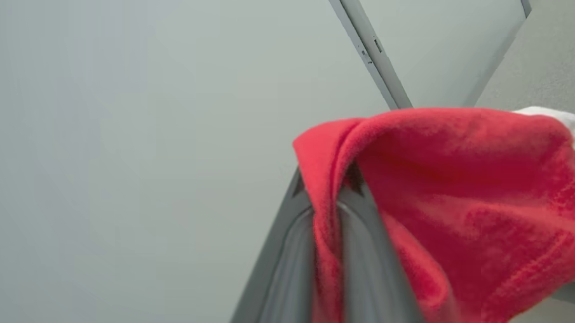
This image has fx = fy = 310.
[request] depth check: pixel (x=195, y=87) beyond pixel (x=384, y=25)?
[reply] No
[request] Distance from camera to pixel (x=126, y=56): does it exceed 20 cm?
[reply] Yes
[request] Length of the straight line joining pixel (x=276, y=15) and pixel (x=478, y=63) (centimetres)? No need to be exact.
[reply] About 79 cm apart.
